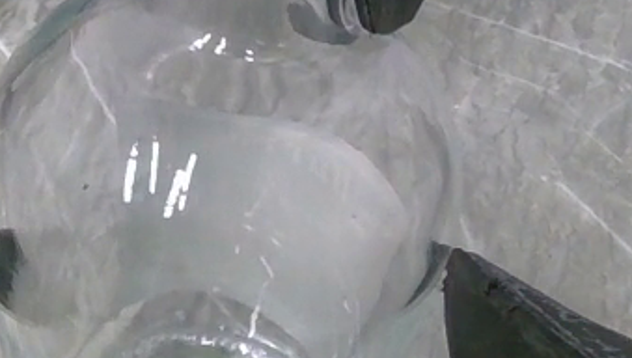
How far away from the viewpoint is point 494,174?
306mm

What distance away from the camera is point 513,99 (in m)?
0.319

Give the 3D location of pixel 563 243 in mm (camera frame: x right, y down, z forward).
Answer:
(87, 23, 295)

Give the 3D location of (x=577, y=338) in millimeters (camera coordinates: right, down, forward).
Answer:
(32, 20, 103)

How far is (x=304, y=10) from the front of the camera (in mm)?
123

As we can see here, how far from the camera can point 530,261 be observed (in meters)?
0.292

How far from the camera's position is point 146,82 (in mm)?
122

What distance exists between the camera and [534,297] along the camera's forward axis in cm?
11.9

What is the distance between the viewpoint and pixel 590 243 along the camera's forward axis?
0.971 ft

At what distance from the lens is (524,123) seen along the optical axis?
315 millimetres

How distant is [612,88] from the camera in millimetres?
323

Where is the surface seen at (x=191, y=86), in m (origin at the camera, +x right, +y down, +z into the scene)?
(-0.019, -0.014, 0.122)
